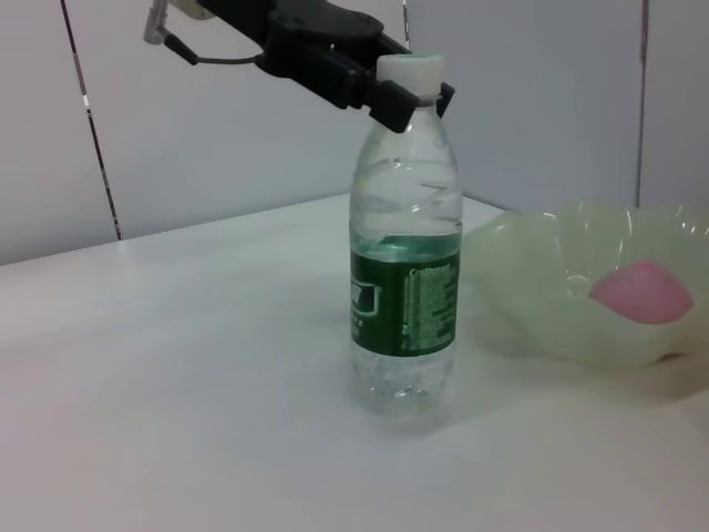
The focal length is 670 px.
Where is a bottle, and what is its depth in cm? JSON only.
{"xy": [407, 198], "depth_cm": 34.2}
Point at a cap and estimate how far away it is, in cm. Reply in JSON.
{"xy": [417, 72], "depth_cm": 33.2}
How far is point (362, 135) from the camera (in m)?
0.893
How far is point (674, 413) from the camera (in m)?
0.374
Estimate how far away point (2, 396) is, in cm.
46.9
